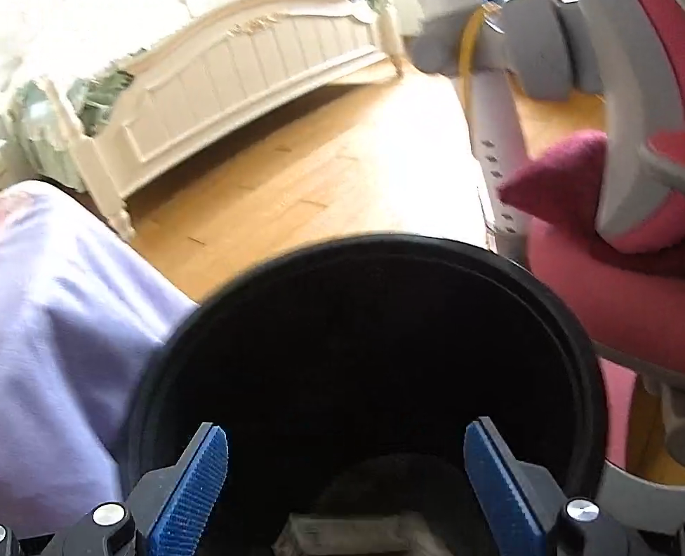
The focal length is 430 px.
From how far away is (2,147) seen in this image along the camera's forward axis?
2.041 m

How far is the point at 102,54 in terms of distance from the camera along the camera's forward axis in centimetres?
269.4

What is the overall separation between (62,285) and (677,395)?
417 mm

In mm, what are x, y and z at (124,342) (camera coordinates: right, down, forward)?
(-120, 33, 215)

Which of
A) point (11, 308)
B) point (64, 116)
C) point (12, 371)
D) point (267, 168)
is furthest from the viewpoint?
point (267, 168)

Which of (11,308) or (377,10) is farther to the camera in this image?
(377,10)

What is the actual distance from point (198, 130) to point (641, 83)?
5.534ft

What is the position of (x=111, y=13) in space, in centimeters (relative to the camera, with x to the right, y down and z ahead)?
(-183.8, -218.6, 263.3)

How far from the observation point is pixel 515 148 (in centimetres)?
44.5

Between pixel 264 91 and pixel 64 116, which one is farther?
pixel 264 91

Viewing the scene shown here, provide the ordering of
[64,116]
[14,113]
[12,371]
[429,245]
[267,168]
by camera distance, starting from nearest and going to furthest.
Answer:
[12,371] → [429,245] → [64,116] → [267,168] → [14,113]

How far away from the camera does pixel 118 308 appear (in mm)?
216

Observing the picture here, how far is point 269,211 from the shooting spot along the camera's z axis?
4.381 ft

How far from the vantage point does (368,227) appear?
1.128 metres

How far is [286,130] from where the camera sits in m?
1.933

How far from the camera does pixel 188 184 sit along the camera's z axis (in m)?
1.722

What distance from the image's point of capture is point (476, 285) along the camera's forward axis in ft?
0.893

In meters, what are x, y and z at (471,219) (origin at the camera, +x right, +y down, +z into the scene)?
(0.325, -0.153, 1.058)

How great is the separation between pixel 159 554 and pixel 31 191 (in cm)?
34.2

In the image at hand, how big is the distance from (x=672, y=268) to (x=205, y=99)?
1718 millimetres

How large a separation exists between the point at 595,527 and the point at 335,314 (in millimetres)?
264

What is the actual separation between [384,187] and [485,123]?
85.5cm
